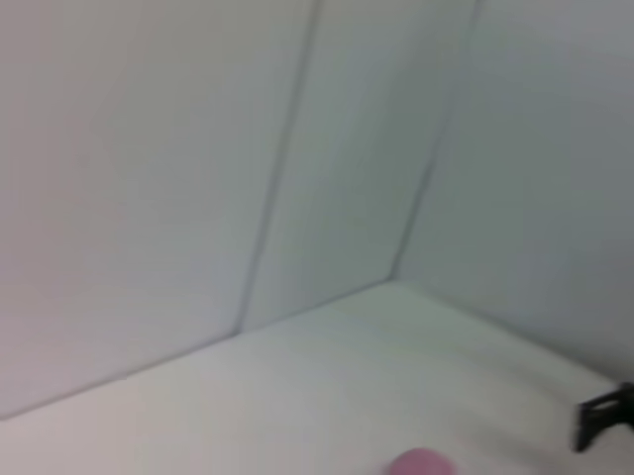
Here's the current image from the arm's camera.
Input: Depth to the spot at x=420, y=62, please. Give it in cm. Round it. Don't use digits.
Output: seventy-eight centimetres
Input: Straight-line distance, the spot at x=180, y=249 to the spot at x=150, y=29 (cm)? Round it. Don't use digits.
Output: nineteen centimetres
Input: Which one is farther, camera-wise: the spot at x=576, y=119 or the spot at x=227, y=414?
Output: the spot at x=576, y=119
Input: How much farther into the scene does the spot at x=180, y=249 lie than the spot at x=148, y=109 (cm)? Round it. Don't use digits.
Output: nine centimetres
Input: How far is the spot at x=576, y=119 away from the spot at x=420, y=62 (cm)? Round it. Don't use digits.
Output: twenty-four centimetres
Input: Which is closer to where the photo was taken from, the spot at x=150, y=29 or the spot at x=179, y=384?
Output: the spot at x=150, y=29
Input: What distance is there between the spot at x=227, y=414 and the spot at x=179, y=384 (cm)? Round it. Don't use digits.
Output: five centimetres
